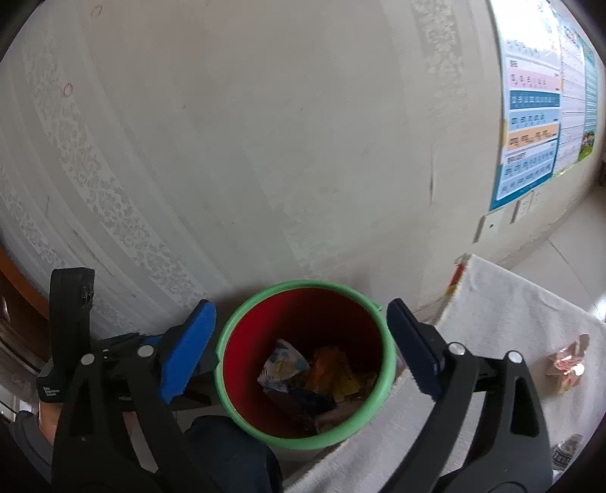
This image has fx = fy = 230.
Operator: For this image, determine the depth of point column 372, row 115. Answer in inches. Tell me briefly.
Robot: 10.0 inches, roughly.
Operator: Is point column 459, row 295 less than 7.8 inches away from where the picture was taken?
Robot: no
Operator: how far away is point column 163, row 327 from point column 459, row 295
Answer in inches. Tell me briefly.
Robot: roughly 23.7 inches
